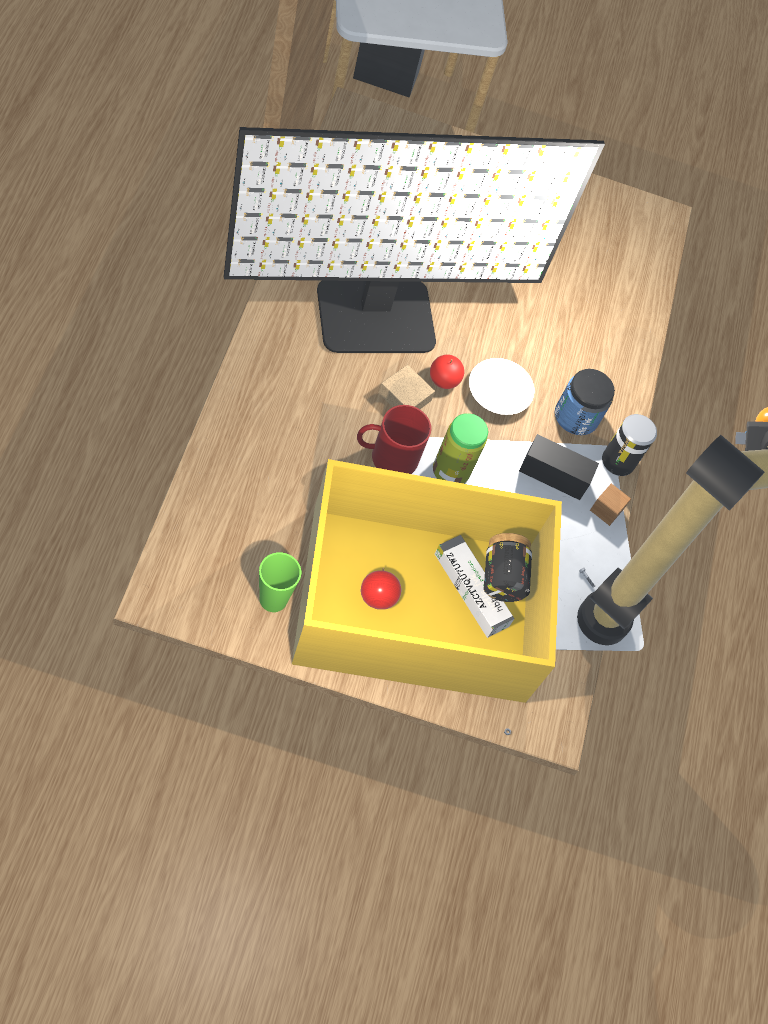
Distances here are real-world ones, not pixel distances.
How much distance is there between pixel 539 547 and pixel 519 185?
62.0cm

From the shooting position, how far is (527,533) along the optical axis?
7.351 ft

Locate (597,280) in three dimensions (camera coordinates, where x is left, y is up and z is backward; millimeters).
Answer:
(-438, 474, -2619)

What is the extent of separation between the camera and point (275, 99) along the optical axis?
9.383 feet

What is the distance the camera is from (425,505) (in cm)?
219.1

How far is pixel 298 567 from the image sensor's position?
6.809 ft

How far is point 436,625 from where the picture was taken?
2189 mm

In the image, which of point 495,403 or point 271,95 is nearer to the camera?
point 495,403

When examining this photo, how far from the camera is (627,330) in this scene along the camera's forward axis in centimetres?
257.2

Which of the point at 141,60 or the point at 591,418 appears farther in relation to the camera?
the point at 141,60

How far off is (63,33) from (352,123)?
4.487 ft

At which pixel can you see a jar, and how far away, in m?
[584,402], 2.340 m

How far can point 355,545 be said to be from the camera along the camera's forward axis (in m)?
2.23

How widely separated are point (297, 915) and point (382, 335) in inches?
46.85

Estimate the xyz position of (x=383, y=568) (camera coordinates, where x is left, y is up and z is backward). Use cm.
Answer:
(0.1, -9.6, -218.2)

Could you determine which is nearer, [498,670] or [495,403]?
[498,670]

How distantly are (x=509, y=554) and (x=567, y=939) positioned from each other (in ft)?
3.31

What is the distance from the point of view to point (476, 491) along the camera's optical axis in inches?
83.93
